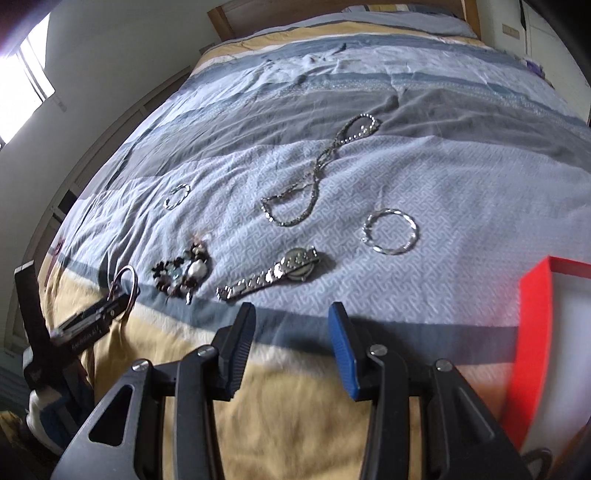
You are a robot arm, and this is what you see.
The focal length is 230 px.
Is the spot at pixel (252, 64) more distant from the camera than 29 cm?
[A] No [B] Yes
B
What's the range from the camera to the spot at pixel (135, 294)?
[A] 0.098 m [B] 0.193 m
B
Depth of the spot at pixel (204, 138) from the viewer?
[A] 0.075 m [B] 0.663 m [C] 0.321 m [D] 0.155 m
C
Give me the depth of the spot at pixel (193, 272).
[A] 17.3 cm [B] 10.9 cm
A
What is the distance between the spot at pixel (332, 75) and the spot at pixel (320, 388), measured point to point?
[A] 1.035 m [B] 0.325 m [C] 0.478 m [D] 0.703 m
C
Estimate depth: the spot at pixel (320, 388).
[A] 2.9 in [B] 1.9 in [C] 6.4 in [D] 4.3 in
D
